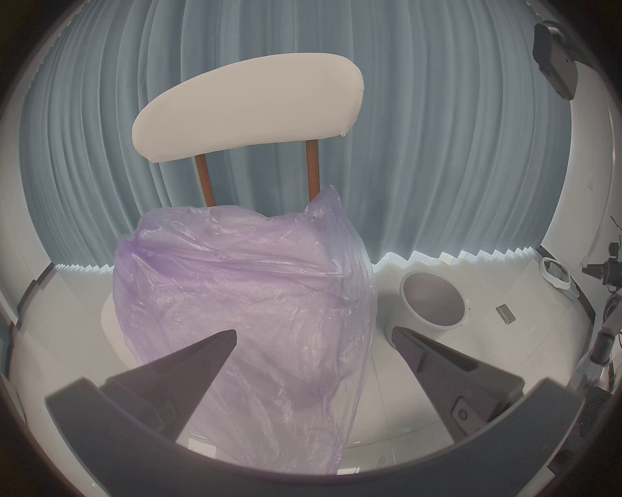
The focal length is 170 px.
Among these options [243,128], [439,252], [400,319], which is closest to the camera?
[243,128]

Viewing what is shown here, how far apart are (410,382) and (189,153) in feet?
3.03

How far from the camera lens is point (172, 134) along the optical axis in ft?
0.83

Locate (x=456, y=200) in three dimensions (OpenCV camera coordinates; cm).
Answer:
(74.4, -24.9, 66.9)

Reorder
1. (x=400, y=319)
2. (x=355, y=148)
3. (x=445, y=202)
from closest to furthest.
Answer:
(x=400, y=319), (x=355, y=148), (x=445, y=202)

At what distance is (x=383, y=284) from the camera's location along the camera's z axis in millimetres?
794

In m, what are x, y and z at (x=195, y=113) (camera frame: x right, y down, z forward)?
(-0.235, -0.279, 0.242)

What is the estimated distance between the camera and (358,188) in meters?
0.67

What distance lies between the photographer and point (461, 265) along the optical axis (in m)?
0.86

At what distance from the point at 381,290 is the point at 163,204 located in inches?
42.54

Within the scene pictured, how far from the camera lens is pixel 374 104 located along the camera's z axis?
0.49 metres

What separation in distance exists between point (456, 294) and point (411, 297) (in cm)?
17.3

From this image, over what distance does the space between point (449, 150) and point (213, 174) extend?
3.459 ft

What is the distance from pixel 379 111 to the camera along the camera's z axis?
0.50 m

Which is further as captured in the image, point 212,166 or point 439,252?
point 439,252

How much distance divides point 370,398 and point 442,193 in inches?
37.43

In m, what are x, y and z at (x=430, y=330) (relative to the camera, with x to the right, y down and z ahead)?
(0.321, 0.216, 0.363)

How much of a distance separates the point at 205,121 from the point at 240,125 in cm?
7.8

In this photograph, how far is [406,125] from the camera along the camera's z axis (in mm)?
470

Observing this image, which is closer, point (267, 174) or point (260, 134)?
point (260, 134)

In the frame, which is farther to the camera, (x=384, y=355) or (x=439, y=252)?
(x=439, y=252)

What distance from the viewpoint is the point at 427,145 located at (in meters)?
0.57

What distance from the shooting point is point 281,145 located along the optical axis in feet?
1.85
